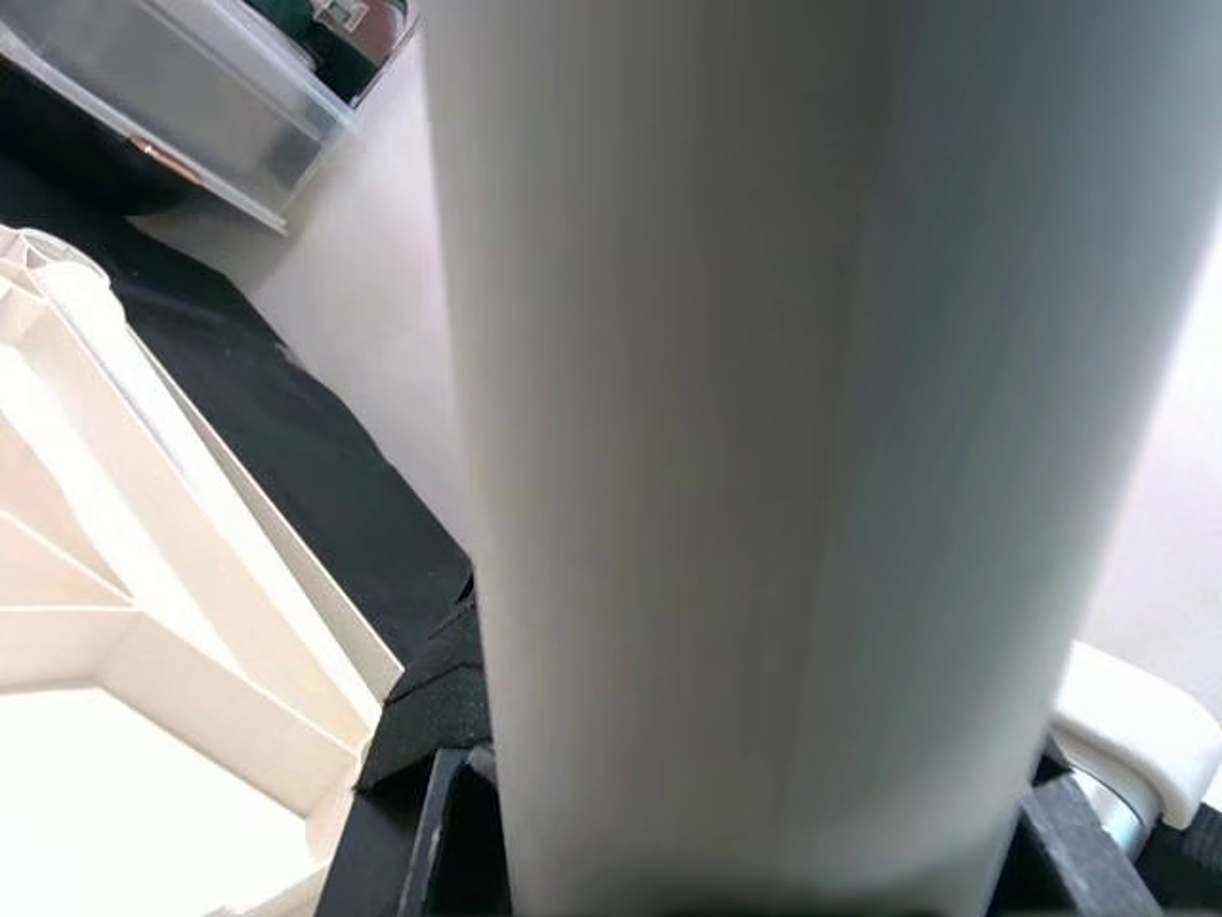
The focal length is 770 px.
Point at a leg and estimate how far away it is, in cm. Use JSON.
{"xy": [726, 480], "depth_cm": 4.1}
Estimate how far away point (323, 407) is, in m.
0.775
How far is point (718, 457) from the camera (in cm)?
4.1
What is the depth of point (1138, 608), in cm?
57.0
